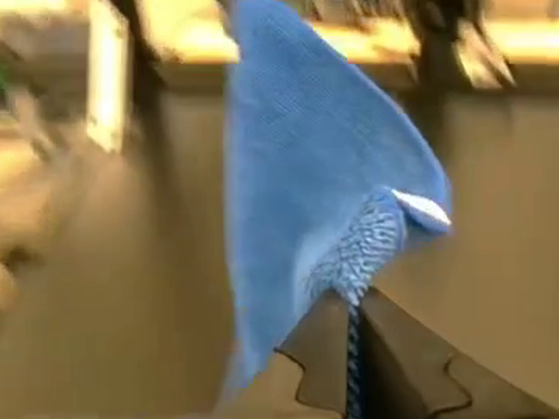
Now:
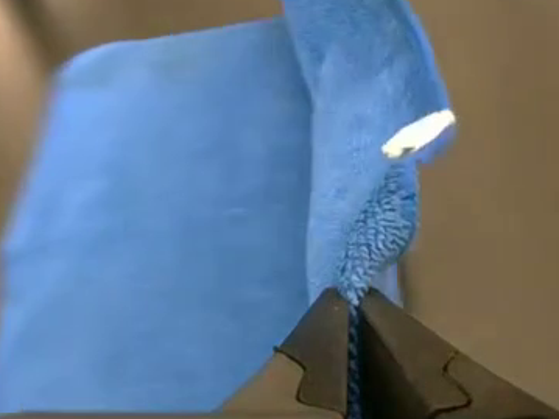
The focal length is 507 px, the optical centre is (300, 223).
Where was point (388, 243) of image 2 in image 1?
moved
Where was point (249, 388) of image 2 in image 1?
on the gripper
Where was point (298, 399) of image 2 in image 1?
on the gripper
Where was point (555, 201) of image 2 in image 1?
out of view
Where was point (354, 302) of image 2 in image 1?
on the gripper
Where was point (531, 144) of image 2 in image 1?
out of view
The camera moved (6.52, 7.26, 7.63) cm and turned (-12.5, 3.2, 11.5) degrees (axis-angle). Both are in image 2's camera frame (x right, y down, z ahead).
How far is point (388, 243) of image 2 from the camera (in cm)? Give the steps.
Match in image 1: it moved, so can't triangulate
Depth by eye ≈ 11.9 cm
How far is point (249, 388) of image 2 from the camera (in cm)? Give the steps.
Match in image 1: it moves with the camera, so can't triangulate
Depth by eye ≈ 6.4 cm
